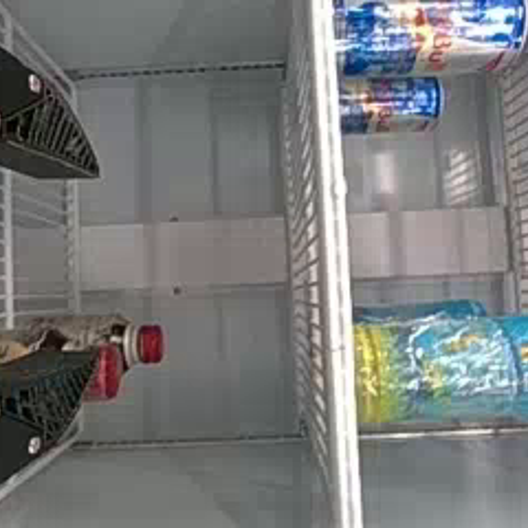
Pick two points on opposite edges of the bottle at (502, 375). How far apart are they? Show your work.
Physical span ≈ 6.2 cm
Edges: (500, 321), (504, 417)
Span in the image = √((504 − 500)² + (417 − 321)²) = 96 px
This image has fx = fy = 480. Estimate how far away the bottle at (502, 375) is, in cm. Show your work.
Depth = focal length × physical span ÷ span in the image = 480 × 6.2 ÷ 96 = 31.0 cm
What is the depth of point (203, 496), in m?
0.433
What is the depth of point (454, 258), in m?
0.600
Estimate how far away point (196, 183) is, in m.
0.637
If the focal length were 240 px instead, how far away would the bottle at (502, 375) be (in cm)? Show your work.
Depth = focal length × physical span ÷ span in the image = 240 × 6.2 ÷ 96 = 15.5 cm
